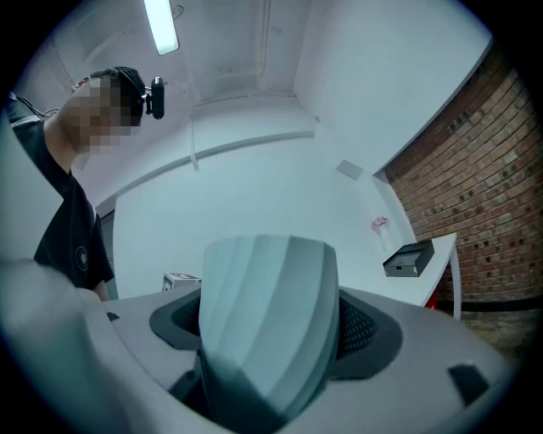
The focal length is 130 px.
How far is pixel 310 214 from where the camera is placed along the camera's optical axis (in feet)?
2.940

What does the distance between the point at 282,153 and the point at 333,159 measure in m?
0.462

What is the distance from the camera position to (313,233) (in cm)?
85.2

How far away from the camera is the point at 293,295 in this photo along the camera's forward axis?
62mm

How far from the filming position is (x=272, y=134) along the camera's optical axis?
1065mm

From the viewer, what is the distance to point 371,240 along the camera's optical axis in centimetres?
87.7

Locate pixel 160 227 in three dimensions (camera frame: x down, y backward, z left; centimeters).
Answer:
(7.2, -75.7, 80.7)

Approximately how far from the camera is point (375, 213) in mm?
935

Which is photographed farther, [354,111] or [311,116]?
[311,116]

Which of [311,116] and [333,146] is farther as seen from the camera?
[311,116]

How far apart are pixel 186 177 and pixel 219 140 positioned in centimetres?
43.7

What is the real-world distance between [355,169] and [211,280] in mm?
1266

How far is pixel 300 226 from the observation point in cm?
86.0

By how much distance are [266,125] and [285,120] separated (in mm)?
226

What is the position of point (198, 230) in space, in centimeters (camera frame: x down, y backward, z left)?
(8.8, -78.2, 48.6)

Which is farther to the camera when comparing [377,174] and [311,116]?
[311,116]

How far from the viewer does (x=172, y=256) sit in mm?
707

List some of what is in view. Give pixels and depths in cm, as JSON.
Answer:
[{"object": "cup", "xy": [267, 309], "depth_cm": 5.8}]
